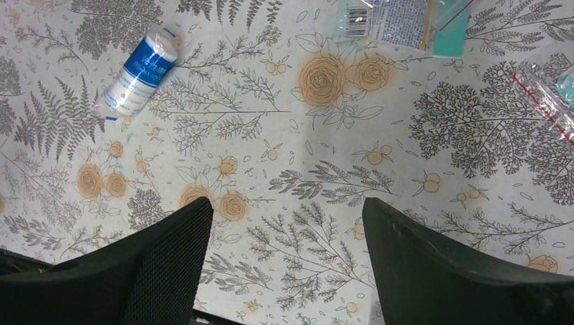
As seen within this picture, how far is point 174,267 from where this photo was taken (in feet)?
0.34

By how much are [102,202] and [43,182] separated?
0.10 metres

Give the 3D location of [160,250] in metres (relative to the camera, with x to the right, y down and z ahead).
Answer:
(-0.035, 0.024, 0.093)

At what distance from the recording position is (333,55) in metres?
0.28

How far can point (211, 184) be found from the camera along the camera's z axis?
0.33m

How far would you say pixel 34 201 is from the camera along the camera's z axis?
1.391 ft

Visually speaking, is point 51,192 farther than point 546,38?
Yes

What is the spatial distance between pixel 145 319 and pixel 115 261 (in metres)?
0.02

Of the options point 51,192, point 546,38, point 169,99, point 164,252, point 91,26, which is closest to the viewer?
point 164,252

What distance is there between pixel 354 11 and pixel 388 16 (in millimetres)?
25

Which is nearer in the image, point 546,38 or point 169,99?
point 546,38

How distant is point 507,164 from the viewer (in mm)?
240

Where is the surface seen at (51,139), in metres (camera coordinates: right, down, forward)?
(-0.283, -0.028, 0.405)

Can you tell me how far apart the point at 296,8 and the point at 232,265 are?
9.56 inches

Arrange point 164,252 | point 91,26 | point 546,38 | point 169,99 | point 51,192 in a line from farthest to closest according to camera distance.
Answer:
point 51,192
point 91,26
point 169,99
point 546,38
point 164,252

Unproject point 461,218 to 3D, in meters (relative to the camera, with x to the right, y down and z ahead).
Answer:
(0.132, 0.042, 0.253)

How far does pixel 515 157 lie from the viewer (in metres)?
0.24

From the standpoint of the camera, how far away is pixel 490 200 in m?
0.25

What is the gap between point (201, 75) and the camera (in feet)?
1.06

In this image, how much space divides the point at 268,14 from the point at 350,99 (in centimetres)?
10.6

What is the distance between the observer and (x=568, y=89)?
0.728ft

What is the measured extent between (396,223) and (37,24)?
0.48m

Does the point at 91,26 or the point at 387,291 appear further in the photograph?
the point at 91,26
